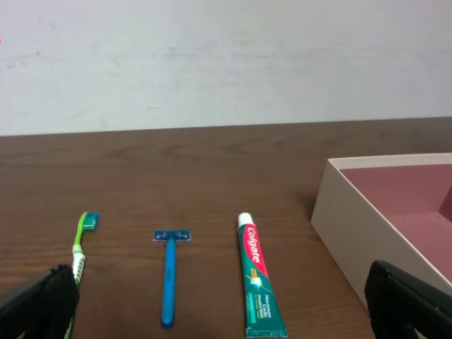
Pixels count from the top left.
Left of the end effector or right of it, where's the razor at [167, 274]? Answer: left
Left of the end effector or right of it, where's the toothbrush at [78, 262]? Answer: left
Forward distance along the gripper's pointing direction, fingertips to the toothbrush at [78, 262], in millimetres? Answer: 162
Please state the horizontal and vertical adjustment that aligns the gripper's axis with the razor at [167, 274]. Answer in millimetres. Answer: left: 45, down: 144
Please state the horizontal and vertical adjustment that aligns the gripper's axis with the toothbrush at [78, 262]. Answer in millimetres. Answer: left: 137, down: 146
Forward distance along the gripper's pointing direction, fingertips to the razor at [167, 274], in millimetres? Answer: 145
